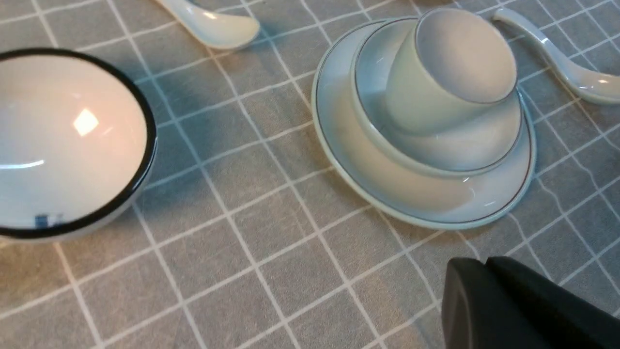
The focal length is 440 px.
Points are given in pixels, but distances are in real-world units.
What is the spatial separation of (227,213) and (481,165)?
0.172 meters

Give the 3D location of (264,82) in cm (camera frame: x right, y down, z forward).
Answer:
(-3.6, -7.3, 33.0)

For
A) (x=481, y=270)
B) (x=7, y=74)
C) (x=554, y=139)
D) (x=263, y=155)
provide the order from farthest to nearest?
(x=554, y=139) > (x=263, y=155) > (x=7, y=74) > (x=481, y=270)

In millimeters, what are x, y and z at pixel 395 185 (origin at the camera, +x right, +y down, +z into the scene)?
(59, 4, 307)

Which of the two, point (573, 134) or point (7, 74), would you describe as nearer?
point (7, 74)

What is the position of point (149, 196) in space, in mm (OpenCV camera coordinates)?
(-103, 10, 277)

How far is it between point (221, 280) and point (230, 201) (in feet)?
0.171

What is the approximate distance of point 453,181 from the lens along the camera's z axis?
325 mm

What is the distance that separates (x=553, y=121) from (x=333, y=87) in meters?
0.209

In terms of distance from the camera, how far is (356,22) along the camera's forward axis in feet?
1.230

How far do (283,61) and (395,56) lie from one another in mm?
92

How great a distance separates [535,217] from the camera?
0.344m

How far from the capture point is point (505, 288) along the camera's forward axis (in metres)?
0.099

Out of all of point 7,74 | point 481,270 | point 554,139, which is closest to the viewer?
point 481,270

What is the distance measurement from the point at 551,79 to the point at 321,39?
0.725 ft

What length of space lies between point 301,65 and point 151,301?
7.97 inches

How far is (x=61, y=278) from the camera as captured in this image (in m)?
0.248

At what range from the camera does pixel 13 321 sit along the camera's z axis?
234 millimetres

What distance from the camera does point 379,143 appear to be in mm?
282

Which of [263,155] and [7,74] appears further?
[263,155]

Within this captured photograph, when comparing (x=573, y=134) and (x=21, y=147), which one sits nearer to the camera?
(x=21, y=147)

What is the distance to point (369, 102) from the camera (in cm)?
30.3

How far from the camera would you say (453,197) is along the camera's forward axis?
1.044 ft
